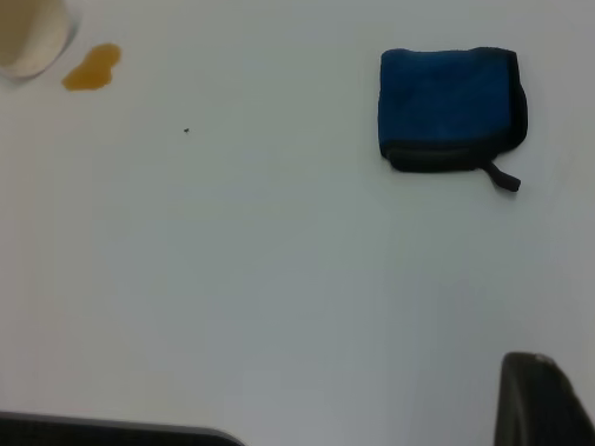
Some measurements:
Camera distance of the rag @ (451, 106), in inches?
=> 22.5 inches
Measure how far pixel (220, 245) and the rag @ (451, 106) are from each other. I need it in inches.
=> 8.5 inches
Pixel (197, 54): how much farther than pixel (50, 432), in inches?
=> 6.1 inches
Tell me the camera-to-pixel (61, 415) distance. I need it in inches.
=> 19.1 inches
